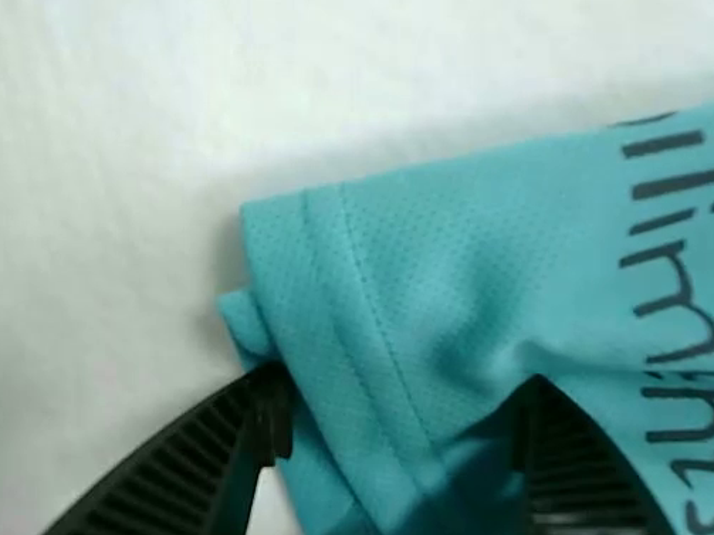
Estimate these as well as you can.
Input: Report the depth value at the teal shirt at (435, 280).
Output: It's about 0.101 m away.
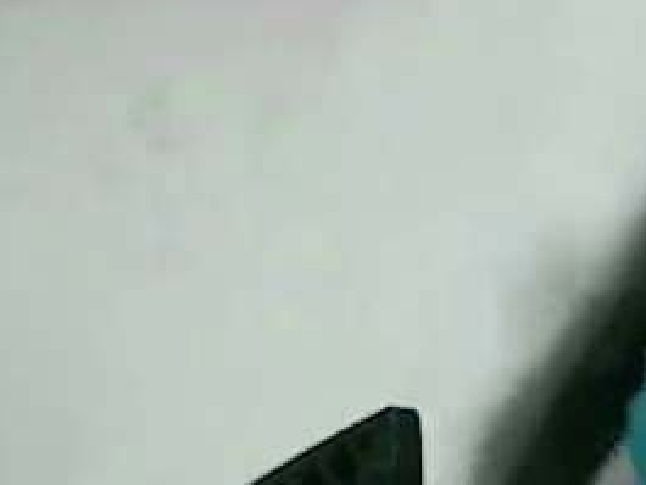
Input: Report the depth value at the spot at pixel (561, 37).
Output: It's about 0.254 m away.
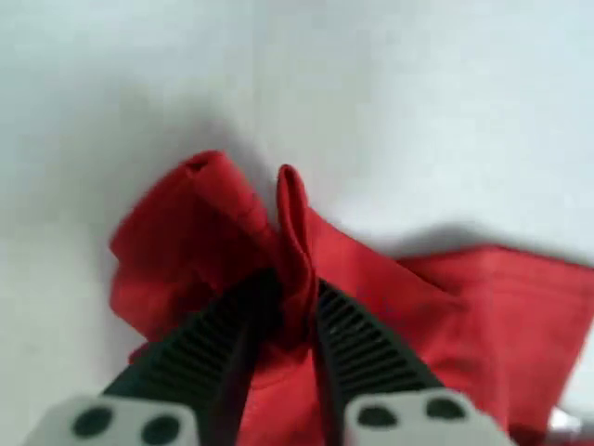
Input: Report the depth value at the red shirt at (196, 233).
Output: It's about 0.133 m away.
